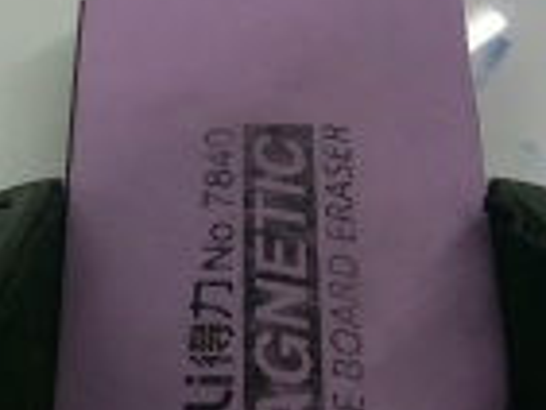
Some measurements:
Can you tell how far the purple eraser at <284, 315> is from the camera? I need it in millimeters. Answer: ~86 mm
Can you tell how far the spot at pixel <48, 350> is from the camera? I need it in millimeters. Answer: ~82 mm
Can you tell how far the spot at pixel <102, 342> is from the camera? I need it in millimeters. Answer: ~84 mm
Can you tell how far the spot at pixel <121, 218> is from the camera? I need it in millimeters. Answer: ~89 mm
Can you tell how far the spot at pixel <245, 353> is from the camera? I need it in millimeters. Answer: ~84 mm
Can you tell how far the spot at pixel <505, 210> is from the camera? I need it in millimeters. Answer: ~90 mm
